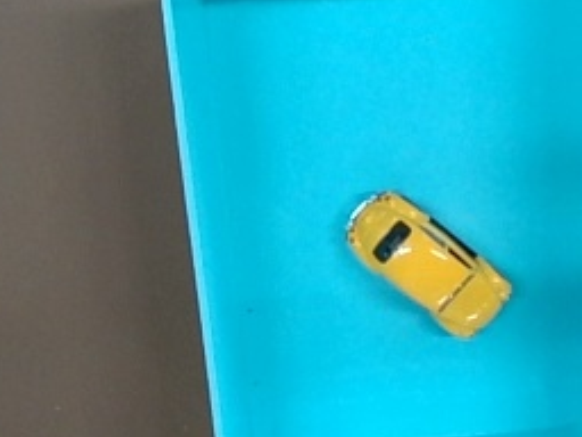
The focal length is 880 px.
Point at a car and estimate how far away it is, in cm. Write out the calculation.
Location: (430, 267)
Endpoints: (357, 208), (493, 318)
Size in the image = sqrt((493 - 357)**2 + (318 - 208)**2) = 175 px
Physical size ~ 10.6 cm
Depth = focal length * physical size / size in the image = 880 * 10.6 / 175 = 53.3 cm
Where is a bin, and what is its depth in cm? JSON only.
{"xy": [196, 253], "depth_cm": 43.4}
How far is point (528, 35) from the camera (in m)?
0.51
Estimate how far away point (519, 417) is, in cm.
57.1
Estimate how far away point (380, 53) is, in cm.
51.1
